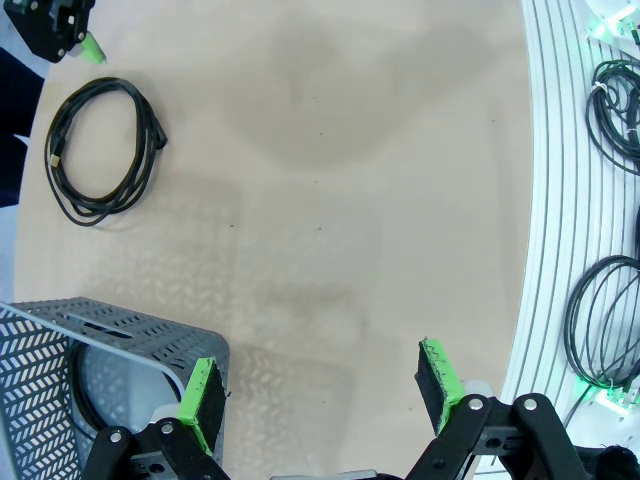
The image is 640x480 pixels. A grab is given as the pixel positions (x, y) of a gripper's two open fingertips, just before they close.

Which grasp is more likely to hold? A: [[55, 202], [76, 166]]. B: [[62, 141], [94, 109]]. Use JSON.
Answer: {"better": "A", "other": "too_narrow"}

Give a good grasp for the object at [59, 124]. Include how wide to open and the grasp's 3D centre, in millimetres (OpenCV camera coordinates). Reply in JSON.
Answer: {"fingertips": [[133, 127], [158, 101]], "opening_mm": 37, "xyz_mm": [-182, -137, 334]}

